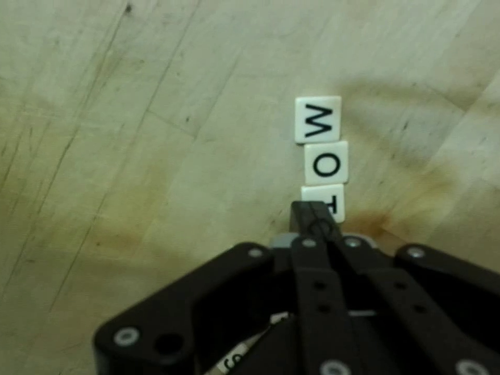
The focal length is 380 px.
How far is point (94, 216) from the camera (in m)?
0.176
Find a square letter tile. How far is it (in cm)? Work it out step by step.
Location: (316, 108)
Endpoints: (295, 120), (340, 120)
Size in the image = 340 − 295 = 45 px
Actual size ≈ 1.9 cm
Depth = focal length × actual size ÷ size in the image = 380 × 1.9 ÷ 45 = 16.0 cm
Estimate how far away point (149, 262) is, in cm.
18.4
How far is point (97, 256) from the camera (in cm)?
18.3
